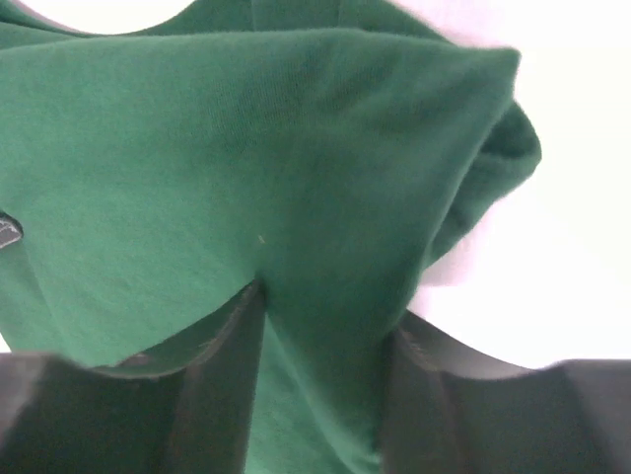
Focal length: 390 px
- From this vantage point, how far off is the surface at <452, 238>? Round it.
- From the lens, the surface at <452, 238> is about 0.13 metres away.
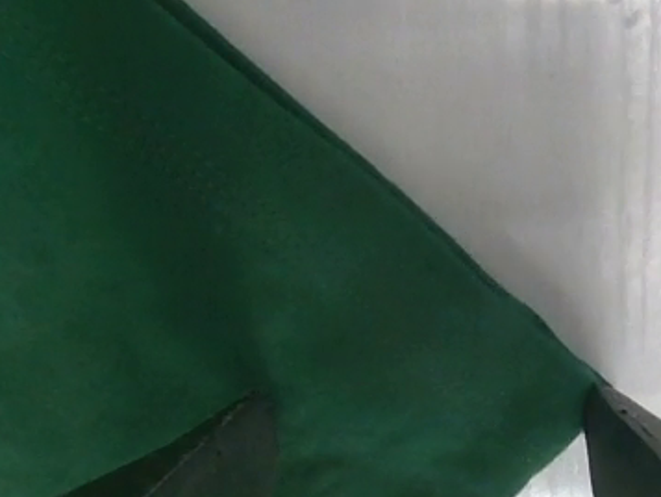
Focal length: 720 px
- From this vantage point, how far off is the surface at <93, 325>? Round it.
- From the lens, the surface at <93, 325> is about 0.14 metres away.
